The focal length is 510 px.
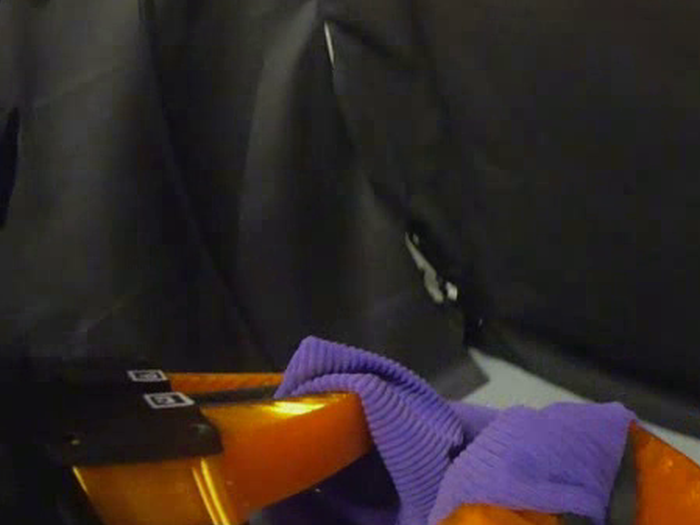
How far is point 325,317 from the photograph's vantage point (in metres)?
1.15

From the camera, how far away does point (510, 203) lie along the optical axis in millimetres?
845

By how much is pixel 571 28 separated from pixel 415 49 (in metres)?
0.34

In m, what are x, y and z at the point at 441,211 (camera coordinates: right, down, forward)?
(0.193, -0.122, 1.033)

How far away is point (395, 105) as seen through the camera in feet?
3.18

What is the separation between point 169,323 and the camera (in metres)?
0.98

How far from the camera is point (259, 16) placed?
0.86 m

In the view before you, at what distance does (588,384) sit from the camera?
0.98 m

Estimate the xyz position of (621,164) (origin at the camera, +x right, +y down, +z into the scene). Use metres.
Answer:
(0.381, -0.161, 0.622)

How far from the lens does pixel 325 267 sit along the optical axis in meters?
1.11

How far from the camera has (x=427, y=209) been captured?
1.06 metres

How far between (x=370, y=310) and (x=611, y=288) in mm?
584

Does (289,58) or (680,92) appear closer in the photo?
(680,92)

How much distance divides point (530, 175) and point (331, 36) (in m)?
0.52

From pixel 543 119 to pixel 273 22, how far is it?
571mm

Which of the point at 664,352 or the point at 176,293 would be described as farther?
the point at 176,293

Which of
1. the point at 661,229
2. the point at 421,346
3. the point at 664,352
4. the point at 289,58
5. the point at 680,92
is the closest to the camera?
the point at 680,92

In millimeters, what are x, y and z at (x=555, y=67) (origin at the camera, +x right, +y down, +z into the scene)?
(275, -320, 620)

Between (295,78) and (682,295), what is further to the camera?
(295,78)

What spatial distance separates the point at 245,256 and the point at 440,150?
46.4cm

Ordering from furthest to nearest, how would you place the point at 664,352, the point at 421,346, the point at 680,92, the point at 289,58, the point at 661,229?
the point at 421,346 → the point at 289,58 → the point at 664,352 → the point at 661,229 → the point at 680,92

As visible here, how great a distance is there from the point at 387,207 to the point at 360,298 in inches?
9.51

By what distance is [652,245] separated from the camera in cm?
65.8
